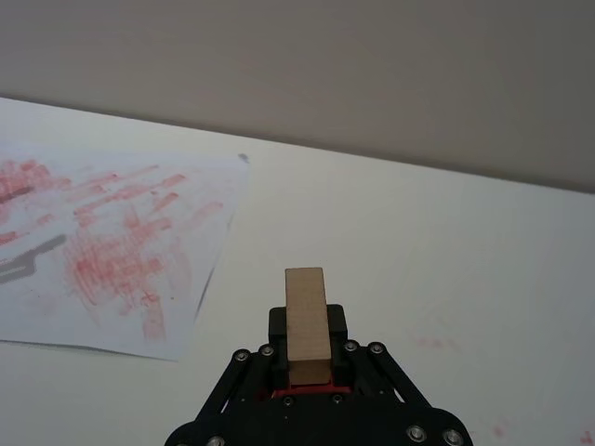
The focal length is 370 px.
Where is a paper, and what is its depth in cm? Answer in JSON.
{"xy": [112, 237], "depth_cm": 28.6}
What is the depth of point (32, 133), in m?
0.37
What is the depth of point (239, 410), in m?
0.11
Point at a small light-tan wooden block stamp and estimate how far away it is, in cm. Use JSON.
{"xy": [309, 343], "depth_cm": 14.8}
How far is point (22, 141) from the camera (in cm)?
36.4
